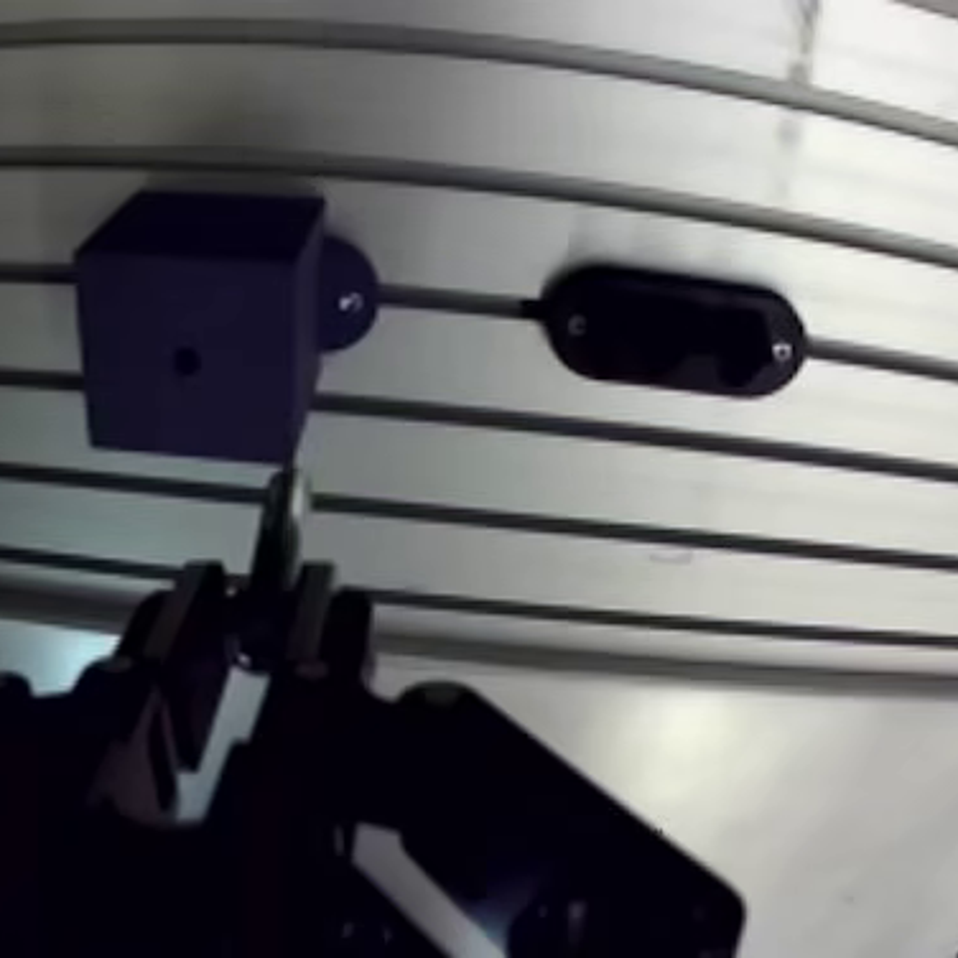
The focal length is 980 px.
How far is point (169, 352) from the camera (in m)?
0.312
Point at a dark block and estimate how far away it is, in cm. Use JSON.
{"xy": [200, 263], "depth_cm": 29.4}
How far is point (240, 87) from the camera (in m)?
0.326
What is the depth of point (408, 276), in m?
0.367
